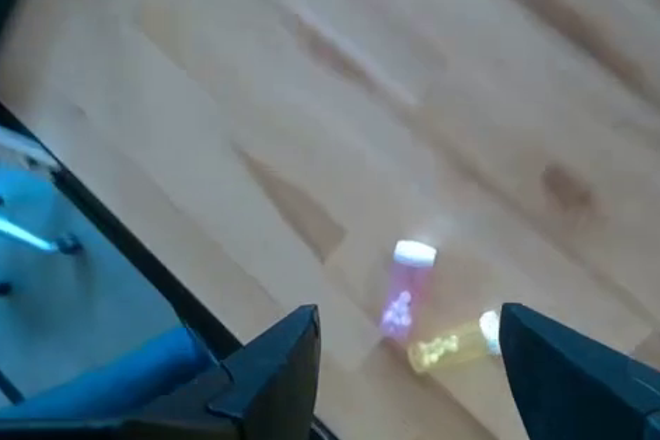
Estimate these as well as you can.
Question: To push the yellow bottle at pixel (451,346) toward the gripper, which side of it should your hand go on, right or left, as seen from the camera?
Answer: right

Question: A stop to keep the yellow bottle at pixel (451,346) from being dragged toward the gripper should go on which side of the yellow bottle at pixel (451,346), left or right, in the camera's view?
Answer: left

